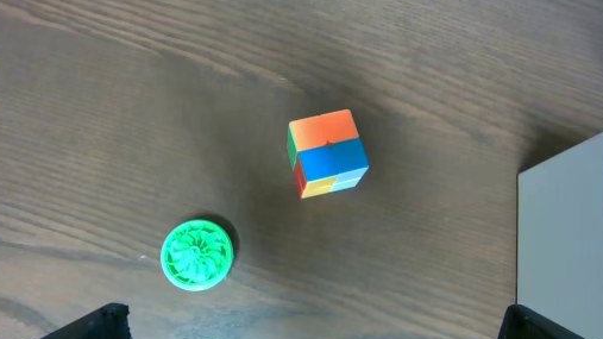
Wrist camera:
Q1. Going sideways from the left border of the picture to the green round toy, would the path cross the multicoloured cube @ (326, 151)'s horizontal position?
(A) yes
(B) no
A1. (B)

Q2. If the green round toy were shoved to the left across the picture, would it head toward the edge or the middle?
(A) the edge
(B) the middle
A2. (A)

